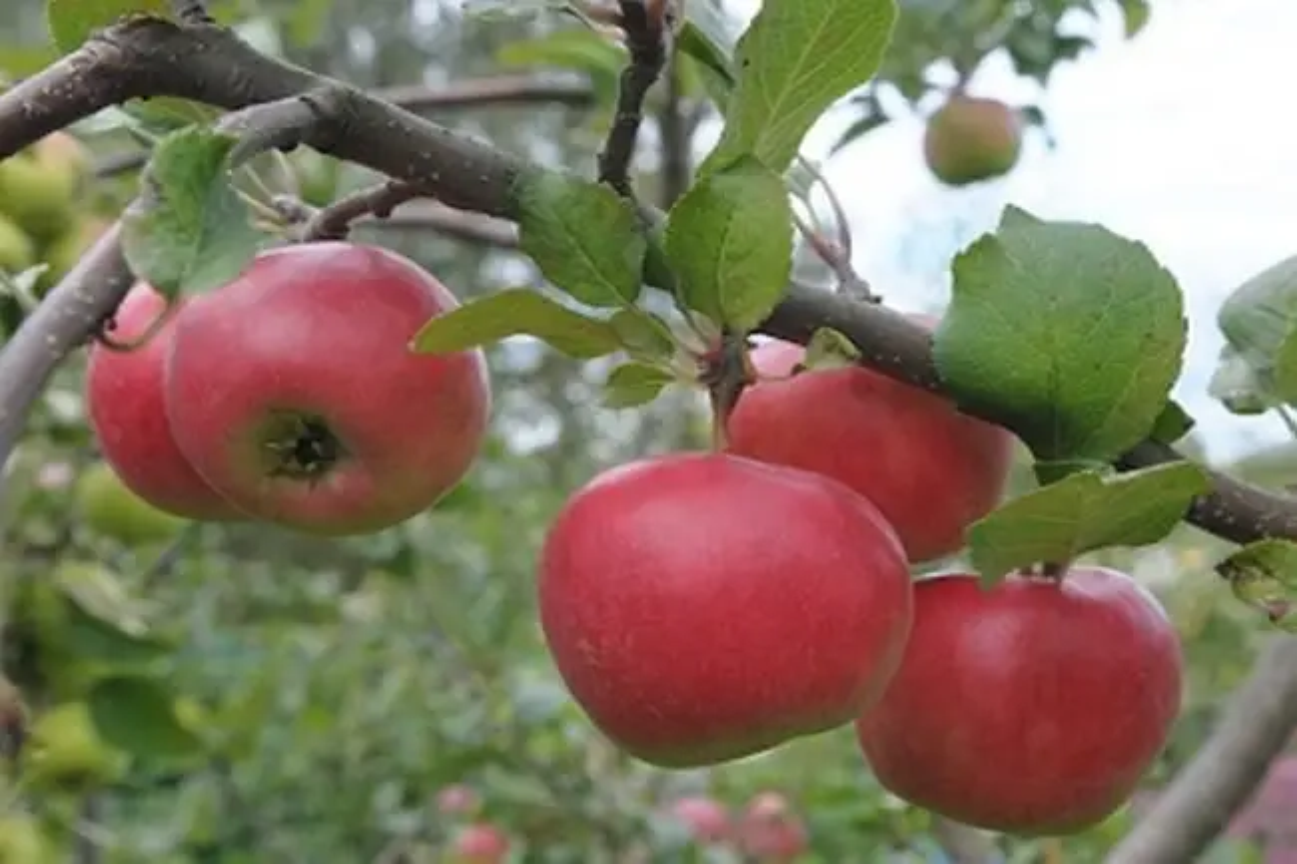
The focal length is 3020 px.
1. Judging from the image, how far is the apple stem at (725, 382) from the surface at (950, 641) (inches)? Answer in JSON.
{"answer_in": 2.8}
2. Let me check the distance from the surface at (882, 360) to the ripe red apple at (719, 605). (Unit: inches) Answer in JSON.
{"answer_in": 3.0}
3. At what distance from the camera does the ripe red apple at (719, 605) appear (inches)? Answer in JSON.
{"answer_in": 22.9}
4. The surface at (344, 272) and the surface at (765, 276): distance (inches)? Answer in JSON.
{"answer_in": 3.5}
